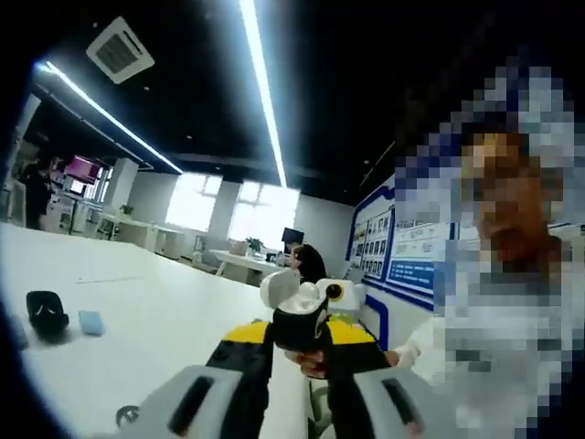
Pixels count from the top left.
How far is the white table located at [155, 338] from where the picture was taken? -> That's 0.24 m.
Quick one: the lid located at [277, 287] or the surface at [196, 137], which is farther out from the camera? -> The surface at [196, 137] is farther.
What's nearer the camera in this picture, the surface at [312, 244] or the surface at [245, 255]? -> Going with the surface at [245, 255].
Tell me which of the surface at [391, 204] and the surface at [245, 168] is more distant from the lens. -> It would be the surface at [245, 168].
